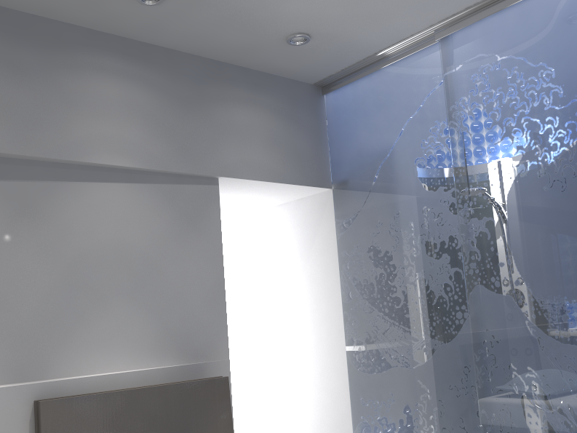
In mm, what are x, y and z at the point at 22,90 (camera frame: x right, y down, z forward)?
(-1327, -626, 3210)

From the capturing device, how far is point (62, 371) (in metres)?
3.16

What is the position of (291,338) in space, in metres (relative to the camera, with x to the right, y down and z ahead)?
(0.02, 0.92, 4.85)

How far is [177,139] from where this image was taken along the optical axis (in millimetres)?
3778

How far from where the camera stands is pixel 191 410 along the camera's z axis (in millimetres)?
3320

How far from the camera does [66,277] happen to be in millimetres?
3254

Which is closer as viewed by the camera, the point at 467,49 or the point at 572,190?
the point at 572,190

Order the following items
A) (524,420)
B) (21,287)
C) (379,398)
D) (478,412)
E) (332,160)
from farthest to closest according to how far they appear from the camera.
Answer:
1. (332,160)
2. (379,398)
3. (478,412)
4. (524,420)
5. (21,287)

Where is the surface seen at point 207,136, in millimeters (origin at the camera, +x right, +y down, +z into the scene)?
(-491, -485, 3926)

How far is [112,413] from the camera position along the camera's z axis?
3.05m

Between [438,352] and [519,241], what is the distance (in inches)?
32.9

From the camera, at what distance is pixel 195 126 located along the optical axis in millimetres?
3878

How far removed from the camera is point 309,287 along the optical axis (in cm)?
471

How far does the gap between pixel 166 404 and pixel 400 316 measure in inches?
61.7

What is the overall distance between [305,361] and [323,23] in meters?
2.38

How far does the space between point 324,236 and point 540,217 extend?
1669mm

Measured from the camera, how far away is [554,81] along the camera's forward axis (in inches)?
130

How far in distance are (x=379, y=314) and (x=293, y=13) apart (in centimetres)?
192

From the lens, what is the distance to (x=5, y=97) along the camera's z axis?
3147 mm

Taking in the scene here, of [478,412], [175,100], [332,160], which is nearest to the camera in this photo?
[478,412]

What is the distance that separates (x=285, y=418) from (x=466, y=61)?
286cm

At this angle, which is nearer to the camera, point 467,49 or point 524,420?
point 524,420

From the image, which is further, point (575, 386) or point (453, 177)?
point (453, 177)
